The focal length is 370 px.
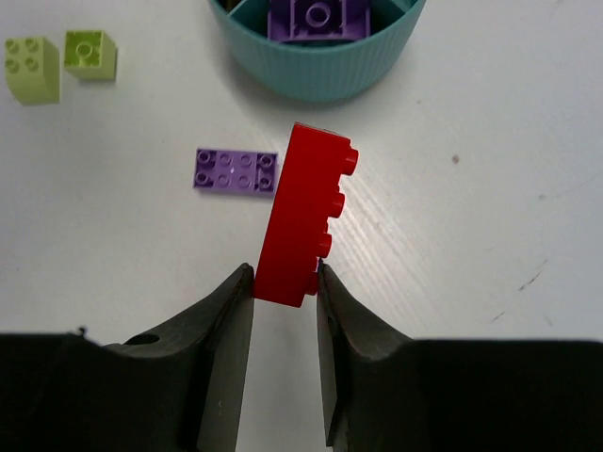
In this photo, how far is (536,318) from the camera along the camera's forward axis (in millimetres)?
283

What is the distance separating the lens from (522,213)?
0.289 metres

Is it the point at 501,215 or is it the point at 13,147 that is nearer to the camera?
the point at 501,215

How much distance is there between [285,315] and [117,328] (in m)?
0.137

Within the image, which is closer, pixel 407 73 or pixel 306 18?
pixel 306 18

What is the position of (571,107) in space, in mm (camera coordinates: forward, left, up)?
(294, -217, 100)

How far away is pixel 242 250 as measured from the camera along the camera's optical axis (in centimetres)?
29.6

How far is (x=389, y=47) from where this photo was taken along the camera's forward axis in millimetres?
228

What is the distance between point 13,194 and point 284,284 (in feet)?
0.973

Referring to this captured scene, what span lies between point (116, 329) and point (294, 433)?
0.164 metres

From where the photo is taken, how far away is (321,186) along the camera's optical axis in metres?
0.124

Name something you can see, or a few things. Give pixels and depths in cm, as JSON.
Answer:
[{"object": "cube", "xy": [89, 53], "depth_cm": 29.2}, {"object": "long brick", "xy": [303, 221], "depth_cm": 12.7}, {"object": "bowl", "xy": [320, 75], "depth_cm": 23.4}, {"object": "flat plate", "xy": [236, 170], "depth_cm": 28.1}, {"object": "pale brick", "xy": [32, 68], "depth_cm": 29.3}]

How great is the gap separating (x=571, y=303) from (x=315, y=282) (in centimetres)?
25.5

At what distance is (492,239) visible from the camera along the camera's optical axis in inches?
11.36

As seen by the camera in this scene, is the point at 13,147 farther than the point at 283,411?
Yes

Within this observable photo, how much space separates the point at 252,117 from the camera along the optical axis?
0.303m

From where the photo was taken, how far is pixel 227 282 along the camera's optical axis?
0.398ft

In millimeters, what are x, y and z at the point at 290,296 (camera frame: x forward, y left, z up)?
(136, 4, -24)
